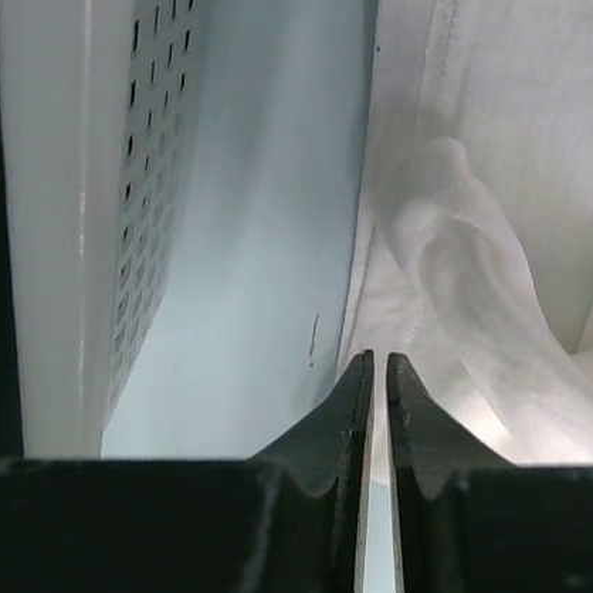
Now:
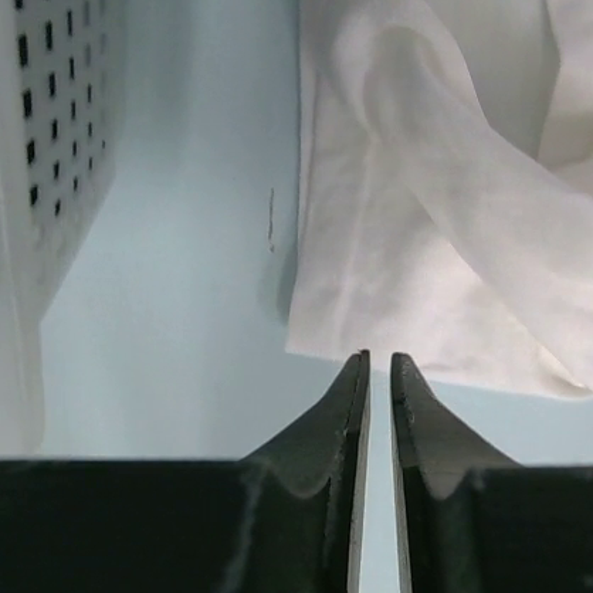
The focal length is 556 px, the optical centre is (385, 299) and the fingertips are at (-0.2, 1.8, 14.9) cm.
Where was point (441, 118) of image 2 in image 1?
[498, 315]
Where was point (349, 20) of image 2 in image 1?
[414, 203]
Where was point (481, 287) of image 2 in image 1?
[510, 439]
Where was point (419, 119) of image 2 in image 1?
[474, 305]
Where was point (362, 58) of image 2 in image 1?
[423, 234]
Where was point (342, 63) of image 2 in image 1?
[402, 236]
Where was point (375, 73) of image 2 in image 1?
[435, 246]
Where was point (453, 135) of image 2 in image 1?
[507, 333]
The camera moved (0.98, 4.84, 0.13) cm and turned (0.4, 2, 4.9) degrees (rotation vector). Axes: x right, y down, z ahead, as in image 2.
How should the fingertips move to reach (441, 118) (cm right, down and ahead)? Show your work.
Same point in image 1: (498, 315)
Lens distortion: small
Without the rotation = (498, 315) rotated by (-0.4, -2, -4.9) degrees = (479, 310)
Disparity in y = 310 - 118 = 192 px
Pixels from centre = 310 - 299 = 11 px
Depth = (focal length * move down - pixels from centre * move ahead) / disparity = (556 * 4.84 - 11 * 0.13) / 192 = (2691.04 - 1.43) / 192 = 2689.61 / 192 = 14.0 cm
Right of the camera = (x - centre x) * depth / focal length = (441 - 385) * 14.0 / 556 = 1.4 cm
Down from the camera = (y - centre y) * depth / focal length = (118 - 299) * 14.0 / 556 = -4.6 cm
From the fingertips = (right, down, depth) - fingertips = (1.4, -4.6, 14.0) - (-0.2, 1.8, 14.9) = (1.6, -6.4, -0.9) cm
Would closing now pinch that exact spot? no
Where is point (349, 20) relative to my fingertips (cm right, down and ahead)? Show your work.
Same point in image 1: (414, 203)
Lens distortion: small
Without the rotation = (414, 203) rotated by (-0.4, -2, -4.9) degrees = (386, 206)
Disparity in y = 206 - 20 = 186 px
Pixels from centre = 206 - 299 = -93 px
Depth = (focal length * move down - pixels from centre * move ahead) / disparity = (556 * 4.84 - (-93) * 0.13) / 186 = (2691.04 - (-12.09)) / 186 = 2703.13 / 186 = 14.5 cm
Right of the camera = (x - centre x) * depth / focal length = (349 - 385) * 14.5 / 556 = -0.9 cm
Down from the camera = (y - centre y) * depth / focal length = (20 - 299) * 14.5 / 556 = -7.3 cm
From the fingertips = (right, down, depth) - fingertips = (-0.9, -7.3, 14.5) - (-0.2, 1.8, 14.9) = (-0.7, -9.1, -0.4) cm
Would closing now pinch that exact spot? no
